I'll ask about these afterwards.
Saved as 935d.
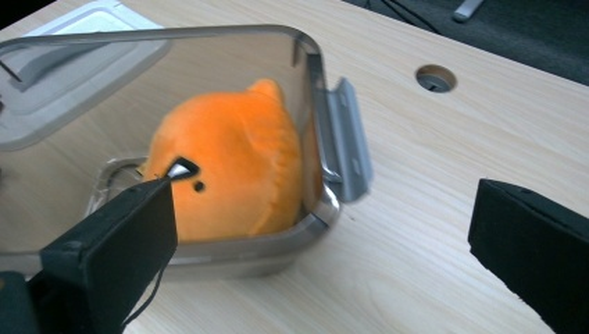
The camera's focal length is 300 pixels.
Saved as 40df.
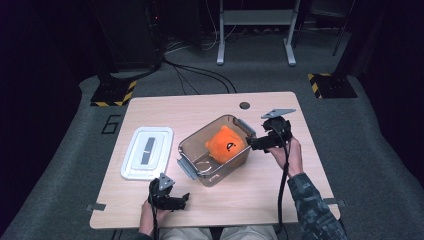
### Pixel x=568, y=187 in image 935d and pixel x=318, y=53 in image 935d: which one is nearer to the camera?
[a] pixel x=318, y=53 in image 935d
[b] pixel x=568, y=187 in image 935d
a

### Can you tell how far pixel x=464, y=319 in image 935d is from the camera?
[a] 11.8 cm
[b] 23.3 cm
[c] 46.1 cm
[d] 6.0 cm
b

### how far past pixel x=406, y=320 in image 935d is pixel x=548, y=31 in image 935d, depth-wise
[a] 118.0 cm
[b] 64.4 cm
a

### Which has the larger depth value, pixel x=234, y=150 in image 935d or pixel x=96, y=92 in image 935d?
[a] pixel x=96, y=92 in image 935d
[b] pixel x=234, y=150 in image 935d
a

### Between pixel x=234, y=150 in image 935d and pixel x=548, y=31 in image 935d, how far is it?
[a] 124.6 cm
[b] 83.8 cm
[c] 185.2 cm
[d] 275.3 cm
c

